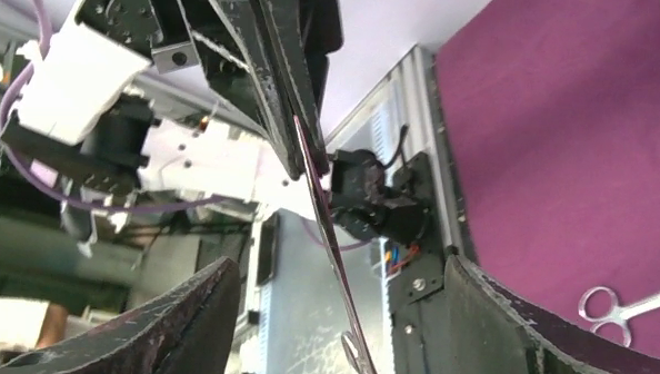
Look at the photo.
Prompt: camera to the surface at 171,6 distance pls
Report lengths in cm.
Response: 19.6 cm

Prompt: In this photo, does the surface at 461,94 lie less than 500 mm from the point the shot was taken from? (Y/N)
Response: N

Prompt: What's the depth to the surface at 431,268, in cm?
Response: 55.3 cm

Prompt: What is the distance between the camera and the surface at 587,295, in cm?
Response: 38.2 cm

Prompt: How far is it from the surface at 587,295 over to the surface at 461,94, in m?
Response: 0.317 m

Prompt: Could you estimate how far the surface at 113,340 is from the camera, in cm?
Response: 8.3 cm

